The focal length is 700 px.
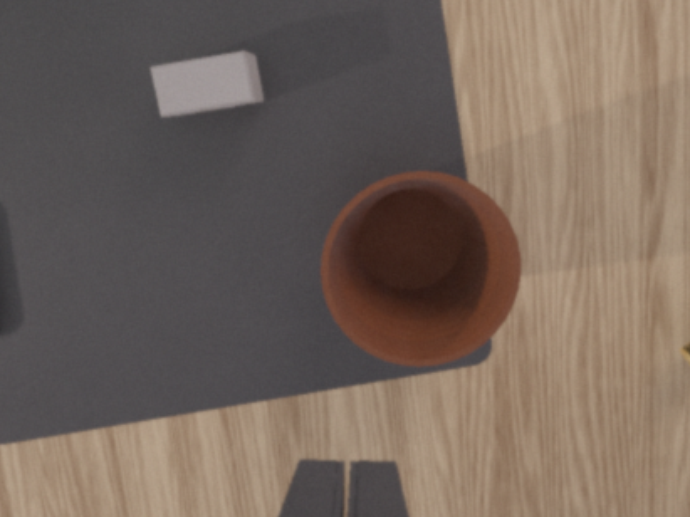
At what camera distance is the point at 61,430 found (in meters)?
0.400

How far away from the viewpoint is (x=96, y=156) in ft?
1.202

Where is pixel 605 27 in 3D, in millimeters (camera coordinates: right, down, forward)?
(130, -116, 347)

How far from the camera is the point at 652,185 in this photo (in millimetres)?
363

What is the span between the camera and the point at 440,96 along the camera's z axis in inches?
13.98

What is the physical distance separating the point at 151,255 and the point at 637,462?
0.294 m

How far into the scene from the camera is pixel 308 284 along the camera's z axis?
1.241ft

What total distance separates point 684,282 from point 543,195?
0.092m

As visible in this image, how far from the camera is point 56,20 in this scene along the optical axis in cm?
35.2

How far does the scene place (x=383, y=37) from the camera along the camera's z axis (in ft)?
1.147

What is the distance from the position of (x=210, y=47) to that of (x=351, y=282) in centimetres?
13.8

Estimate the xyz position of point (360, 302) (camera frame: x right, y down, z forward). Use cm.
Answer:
(0.7, 2.1, 33.2)

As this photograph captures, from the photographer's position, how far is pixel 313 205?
0.369m
